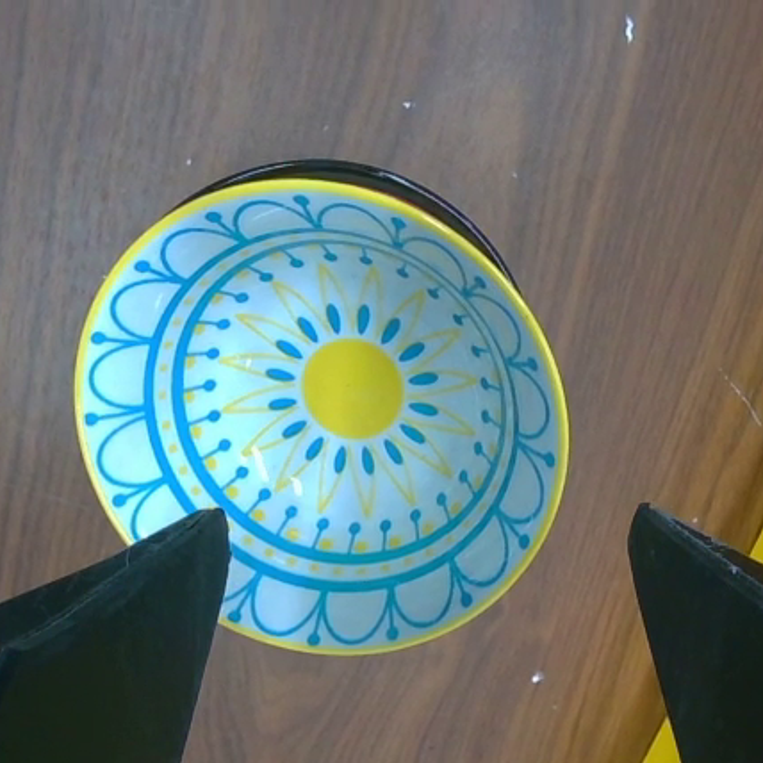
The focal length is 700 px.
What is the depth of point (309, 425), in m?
0.216
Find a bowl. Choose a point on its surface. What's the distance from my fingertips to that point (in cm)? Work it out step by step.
Where the fingertips would meet: at (426, 523), depth ≈ 14.9 cm
Bowl: at (309, 357), depth ≈ 20.9 cm
Ahead = object depth − fingertip depth = 20.9 − 14.9 = 6.0 cm
Right of the fingertips ≈ -3.5 cm
Down from the fingertips ≈ -4.2 cm
Total distance = √(ahead² + right² + down²) = √(6.0² + (-3.5)² + (-4.2)²) = 8.1 cm
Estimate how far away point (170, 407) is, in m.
0.196
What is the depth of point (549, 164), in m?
0.265
